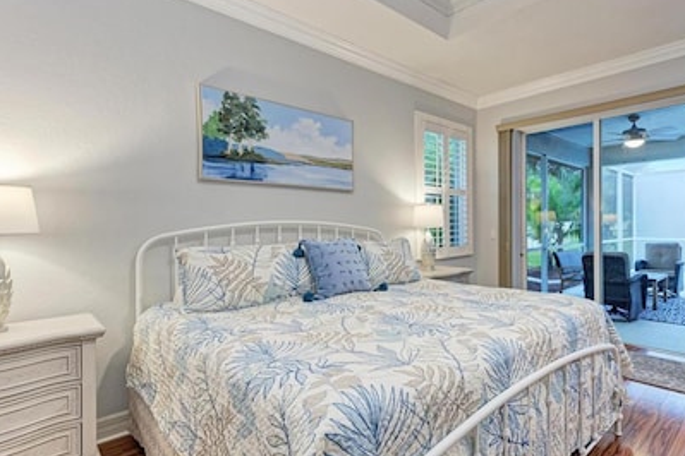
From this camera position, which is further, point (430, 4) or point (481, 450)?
point (430, 4)

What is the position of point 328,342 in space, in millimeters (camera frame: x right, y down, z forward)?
(-28, 428, 1602)

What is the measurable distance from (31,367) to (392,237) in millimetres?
2596

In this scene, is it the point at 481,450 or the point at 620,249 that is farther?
the point at 620,249

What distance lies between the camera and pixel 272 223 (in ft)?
10.2

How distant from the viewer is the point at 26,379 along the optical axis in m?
2.00

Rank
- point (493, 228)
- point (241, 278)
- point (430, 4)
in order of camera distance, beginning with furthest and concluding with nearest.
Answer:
point (493, 228) > point (430, 4) > point (241, 278)

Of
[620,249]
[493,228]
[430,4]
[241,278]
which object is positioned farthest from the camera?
[493,228]

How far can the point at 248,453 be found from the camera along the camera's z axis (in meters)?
1.26

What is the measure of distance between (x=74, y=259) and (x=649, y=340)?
14.8 feet

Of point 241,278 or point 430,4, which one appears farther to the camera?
point 430,4

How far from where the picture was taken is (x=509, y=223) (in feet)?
14.3

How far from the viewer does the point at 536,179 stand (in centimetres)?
443

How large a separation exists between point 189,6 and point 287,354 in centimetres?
239

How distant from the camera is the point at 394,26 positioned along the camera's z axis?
3.05 metres

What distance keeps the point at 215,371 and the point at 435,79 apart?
3549 millimetres

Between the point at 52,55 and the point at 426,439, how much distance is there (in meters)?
2.58

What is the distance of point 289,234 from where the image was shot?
3.22 m

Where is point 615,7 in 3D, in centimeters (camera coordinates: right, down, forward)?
(189, -153, 250)

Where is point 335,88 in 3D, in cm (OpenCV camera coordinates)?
(-1, -117, 347)

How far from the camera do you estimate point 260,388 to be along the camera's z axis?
1277 millimetres

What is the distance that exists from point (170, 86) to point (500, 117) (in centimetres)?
332

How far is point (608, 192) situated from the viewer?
3.74 meters
